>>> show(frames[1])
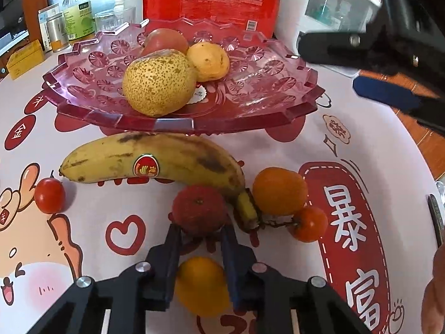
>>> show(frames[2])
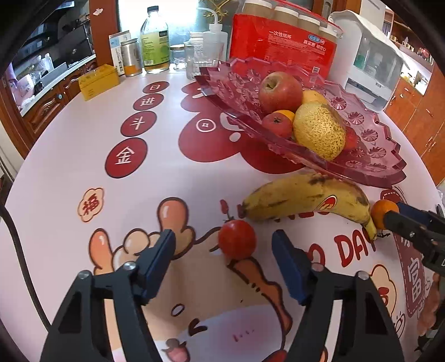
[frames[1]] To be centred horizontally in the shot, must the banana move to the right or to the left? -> right
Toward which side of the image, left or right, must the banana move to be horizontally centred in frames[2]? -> left
